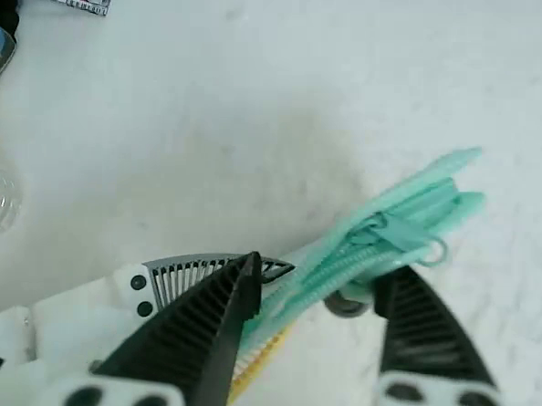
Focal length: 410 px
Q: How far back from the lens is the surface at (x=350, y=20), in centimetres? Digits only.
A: 35.2
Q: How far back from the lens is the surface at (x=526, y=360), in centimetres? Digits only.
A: 27.8
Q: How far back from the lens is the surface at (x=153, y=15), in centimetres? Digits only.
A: 38.5
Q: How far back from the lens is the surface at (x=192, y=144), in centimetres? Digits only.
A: 35.2
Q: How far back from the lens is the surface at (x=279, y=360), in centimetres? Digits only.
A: 30.4
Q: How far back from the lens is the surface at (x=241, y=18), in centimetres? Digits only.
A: 37.0
